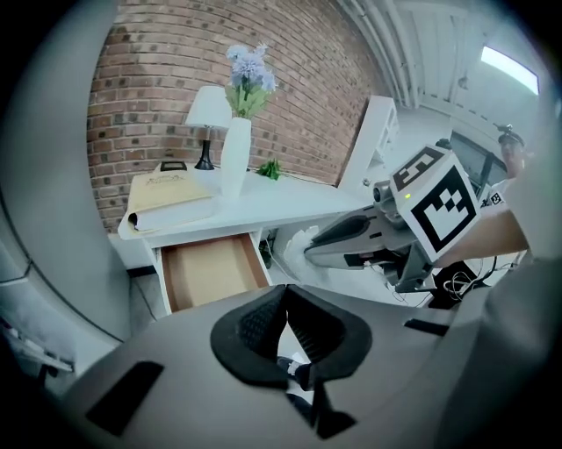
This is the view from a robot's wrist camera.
Seen from the camera, the spot at pixel <235, 309> lies at a depth of 6.7 centimetres.
From the lens, the spot at pixel <176, 148> is about 52.6 centimetres away.
The distance from the camera to the spot at pixel <391, 199> comes out to 12.0 centimetres.
Depth-wise, of the spot at pixel <213, 138> and the spot at pixel <206, 302>, the nearer is the spot at pixel <206, 302>.
Seen from the camera, the spot at pixel <262, 239> lies further off than the spot at pixel <352, 200> by about 31.7 centimetres.
A straight line from the spot at pixel <262, 239> to the spot at pixel <176, 148> would be 94.5 centimetres long.
